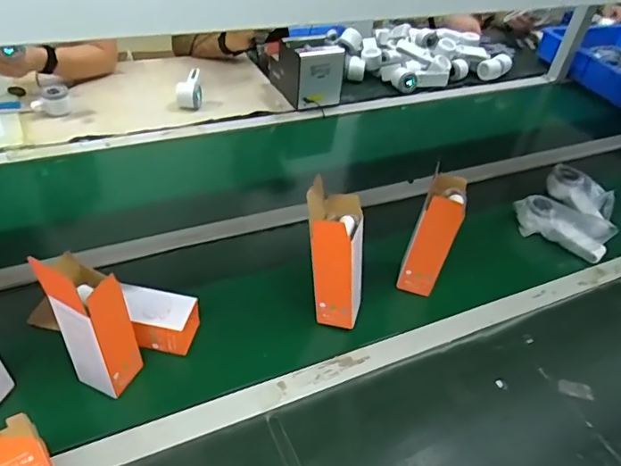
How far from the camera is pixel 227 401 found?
2.204 feet

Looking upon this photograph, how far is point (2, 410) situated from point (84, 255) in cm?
23.9

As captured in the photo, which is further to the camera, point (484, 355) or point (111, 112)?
point (111, 112)

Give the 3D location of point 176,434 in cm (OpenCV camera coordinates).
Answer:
(-17.2, 25.7, 64.5)

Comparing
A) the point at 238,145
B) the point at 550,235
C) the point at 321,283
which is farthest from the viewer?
the point at 238,145

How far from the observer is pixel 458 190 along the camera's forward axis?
30.48 inches

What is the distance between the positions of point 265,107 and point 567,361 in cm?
88.3

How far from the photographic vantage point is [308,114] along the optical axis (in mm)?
1302

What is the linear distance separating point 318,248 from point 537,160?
83.6 cm

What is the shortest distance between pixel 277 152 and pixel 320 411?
1341mm

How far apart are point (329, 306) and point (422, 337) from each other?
0.522 feet

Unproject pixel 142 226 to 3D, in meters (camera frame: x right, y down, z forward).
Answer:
(-0.623, -0.025, 1.870)

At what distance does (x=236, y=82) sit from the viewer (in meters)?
1.450

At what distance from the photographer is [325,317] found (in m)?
0.784

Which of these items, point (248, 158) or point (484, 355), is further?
point (248, 158)

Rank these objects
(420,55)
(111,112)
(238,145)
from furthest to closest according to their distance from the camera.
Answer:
(238,145), (420,55), (111,112)

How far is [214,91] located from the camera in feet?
4.468

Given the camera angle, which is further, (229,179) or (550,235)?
(229,179)

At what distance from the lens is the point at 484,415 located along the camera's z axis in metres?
0.718

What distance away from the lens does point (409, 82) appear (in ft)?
4.760

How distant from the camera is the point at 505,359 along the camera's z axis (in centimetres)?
76.9

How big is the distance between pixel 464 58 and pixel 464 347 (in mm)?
1070

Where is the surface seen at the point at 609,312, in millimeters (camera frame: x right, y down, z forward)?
(548, 144, 923)
